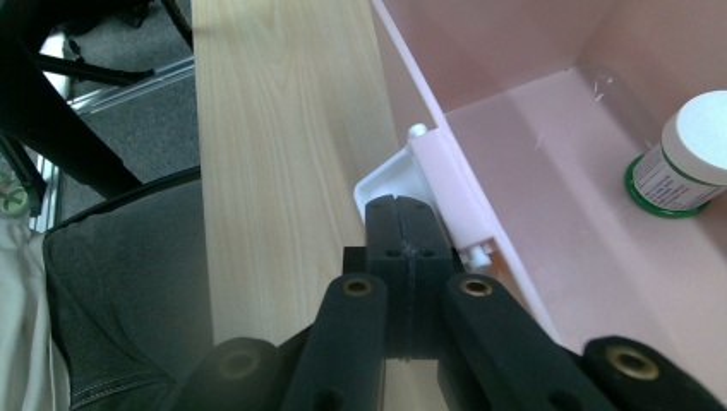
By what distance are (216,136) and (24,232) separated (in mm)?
231

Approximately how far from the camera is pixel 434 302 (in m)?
0.08

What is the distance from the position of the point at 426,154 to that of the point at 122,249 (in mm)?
325

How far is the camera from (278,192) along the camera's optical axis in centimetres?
24.9

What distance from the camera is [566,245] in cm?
20.0

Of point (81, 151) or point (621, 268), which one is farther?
point (81, 151)

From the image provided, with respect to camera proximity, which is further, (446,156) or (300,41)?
(300,41)

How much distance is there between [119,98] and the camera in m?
1.26

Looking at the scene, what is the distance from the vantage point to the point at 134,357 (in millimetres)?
306

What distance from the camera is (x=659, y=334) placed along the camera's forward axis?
17.6 centimetres

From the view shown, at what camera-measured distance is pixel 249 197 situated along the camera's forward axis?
252mm

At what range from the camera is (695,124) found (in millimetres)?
157

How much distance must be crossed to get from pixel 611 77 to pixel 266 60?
24.8 centimetres

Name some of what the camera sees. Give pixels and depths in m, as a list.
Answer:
- bottle [684, 154]: 0.157 m
- white latch [434, 175]: 0.100 m

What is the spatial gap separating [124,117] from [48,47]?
54.3 cm

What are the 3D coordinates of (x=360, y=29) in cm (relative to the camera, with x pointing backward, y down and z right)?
(-29.6, -13.9, -0.2)

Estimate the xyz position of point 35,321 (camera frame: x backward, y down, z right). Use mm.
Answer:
(-284, 89, -251)
